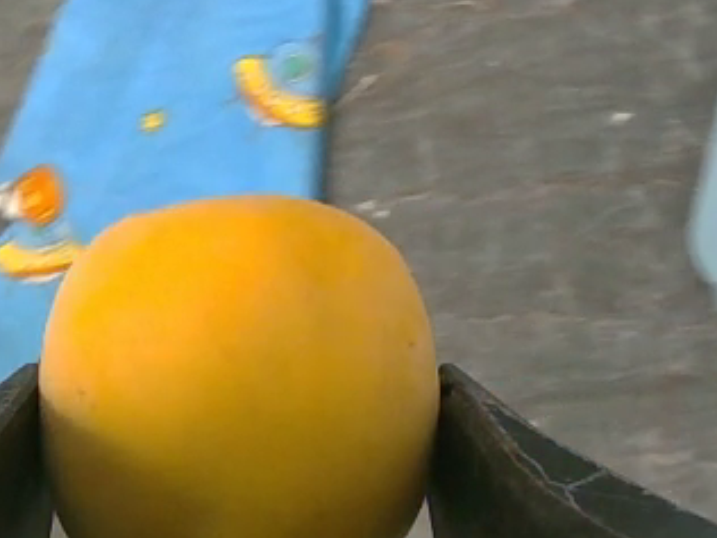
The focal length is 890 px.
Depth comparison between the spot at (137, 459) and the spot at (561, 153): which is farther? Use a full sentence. Looking at the spot at (137, 459) and the spot at (561, 153), the one further back is the spot at (561, 153).
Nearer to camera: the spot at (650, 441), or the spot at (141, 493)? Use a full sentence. Depth-wise, of the spot at (650, 441) and the spot at (141, 493), the nearer is the spot at (141, 493).
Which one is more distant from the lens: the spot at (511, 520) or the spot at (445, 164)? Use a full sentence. Looking at the spot at (511, 520) and the spot at (445, 164), the one further back is the spot at (445, 164).
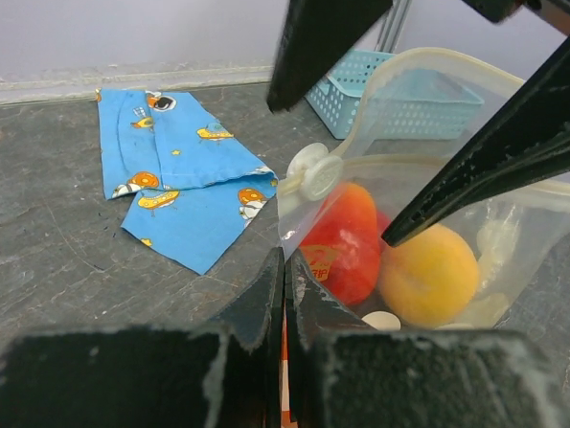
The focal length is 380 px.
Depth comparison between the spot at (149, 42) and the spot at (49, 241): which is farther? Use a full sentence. Looking at the spot at (149, 42) and the spot at (49, 241), the one further back is the spot at (149, 42).
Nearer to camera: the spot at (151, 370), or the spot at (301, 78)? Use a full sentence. Depth-wise, of the spot at (151, 370) and the spot at (301, 78), the nearer is the spot at (151, 370).
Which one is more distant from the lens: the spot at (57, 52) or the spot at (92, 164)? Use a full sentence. Looking at the spot at (57, 52) and the spot at (92, 164), the one further back is the spot at (57, 52).
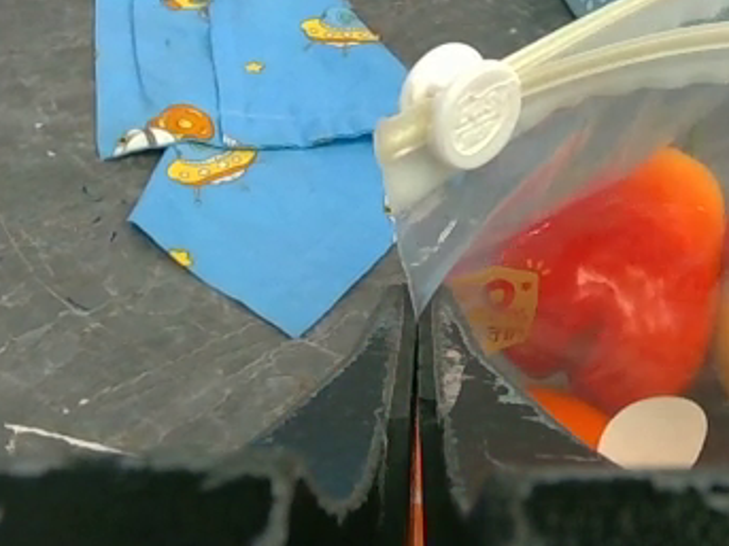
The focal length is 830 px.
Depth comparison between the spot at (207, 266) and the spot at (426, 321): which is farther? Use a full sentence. Looking at the spot at (207, 266) and the spot at (426, 321), the one further back is the spot at (207, 266).
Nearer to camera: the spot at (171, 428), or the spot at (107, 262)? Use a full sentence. Depth-wise, of the spot at (171, 428) and the spot at (107, 262), the nearer is the spot at (171, 428).
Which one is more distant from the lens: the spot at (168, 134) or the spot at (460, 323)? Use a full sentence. Looking at the spot at (168, 134) and the spot at (460, 323), the one further back is the spot at (168, 134).
